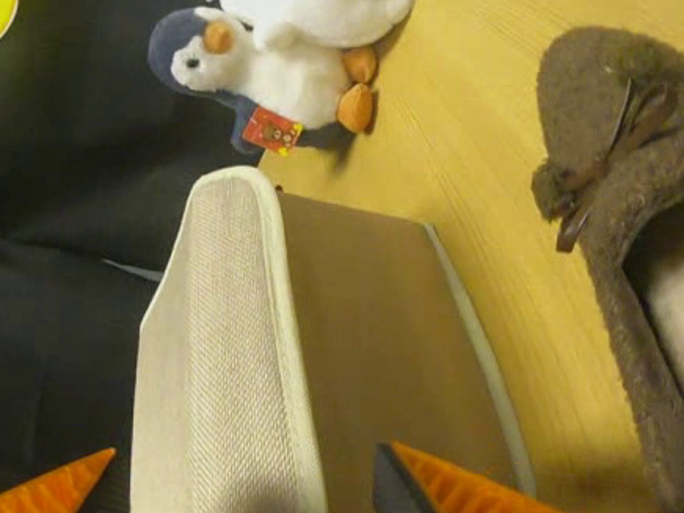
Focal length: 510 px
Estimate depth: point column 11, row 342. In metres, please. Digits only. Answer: 0.788
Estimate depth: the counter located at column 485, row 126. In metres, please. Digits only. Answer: 0.349
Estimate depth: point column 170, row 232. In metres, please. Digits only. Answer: 1.005
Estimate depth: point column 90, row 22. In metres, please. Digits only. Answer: 0.605
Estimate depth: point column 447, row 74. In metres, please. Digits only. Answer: 0.390
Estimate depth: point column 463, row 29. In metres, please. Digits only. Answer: 0.370
